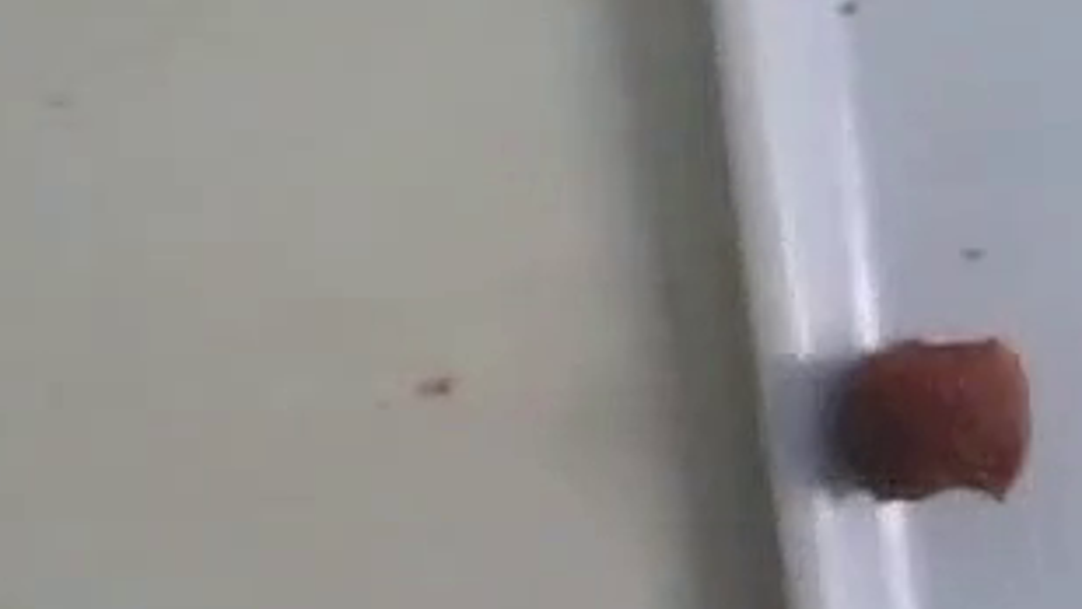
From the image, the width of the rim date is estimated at 0.029 m.
